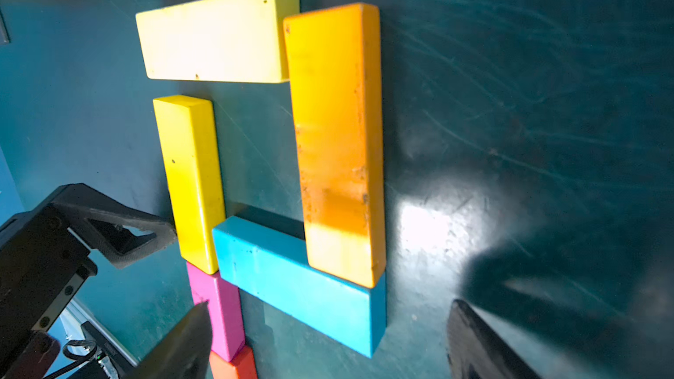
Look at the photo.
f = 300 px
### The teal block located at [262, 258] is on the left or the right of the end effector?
Left, I think.

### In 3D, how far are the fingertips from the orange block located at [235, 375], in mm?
That's about 129 mm.

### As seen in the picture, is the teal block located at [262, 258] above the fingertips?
Yes.

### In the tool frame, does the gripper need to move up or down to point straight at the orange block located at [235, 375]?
Move down.

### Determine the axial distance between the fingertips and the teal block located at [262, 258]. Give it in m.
Something like 0.041 m.

